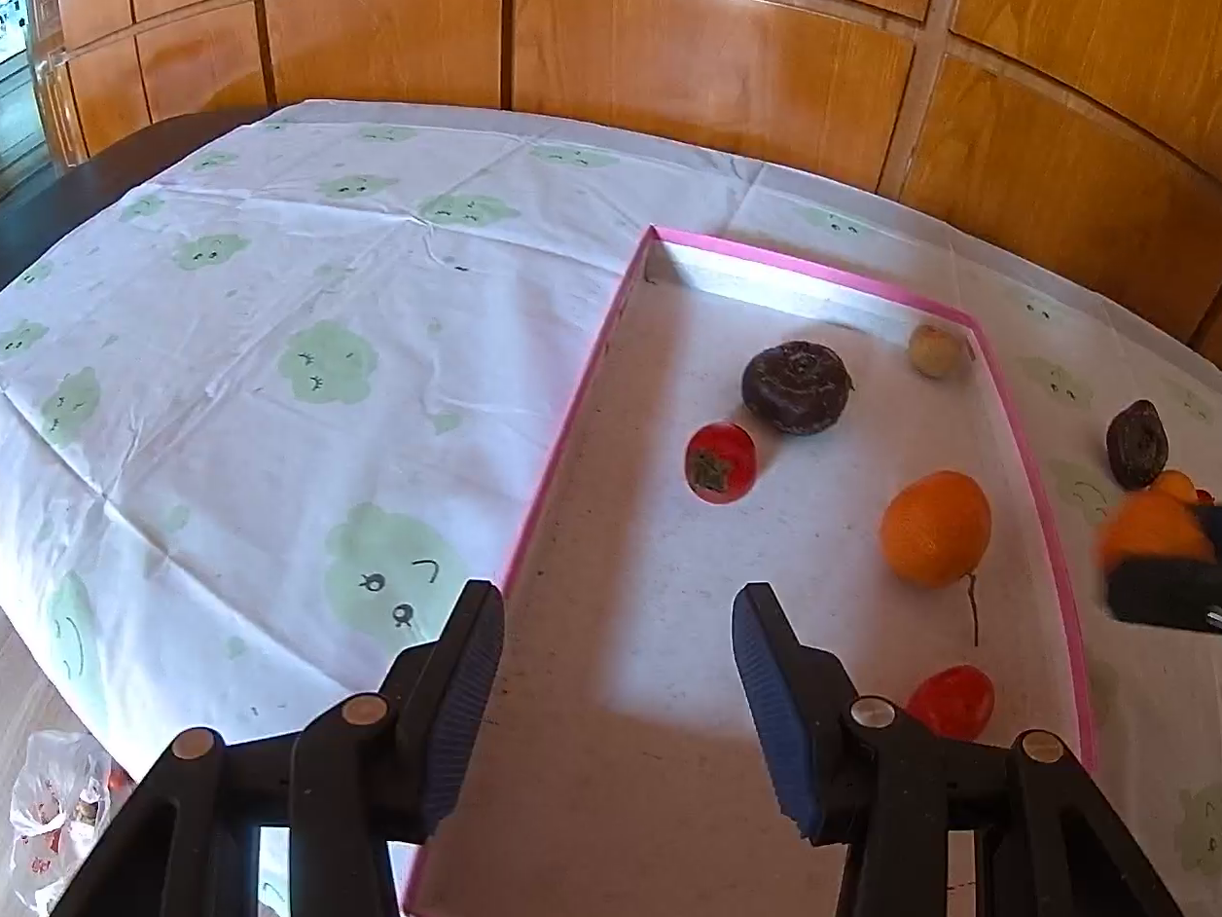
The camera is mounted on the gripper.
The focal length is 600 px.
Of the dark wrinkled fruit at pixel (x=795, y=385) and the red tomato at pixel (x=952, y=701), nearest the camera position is the red tomato.
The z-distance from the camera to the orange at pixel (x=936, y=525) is 17.2 cm.
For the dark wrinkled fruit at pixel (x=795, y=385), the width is 4.1 cm.
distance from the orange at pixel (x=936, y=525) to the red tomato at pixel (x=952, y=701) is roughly 5.7 cm
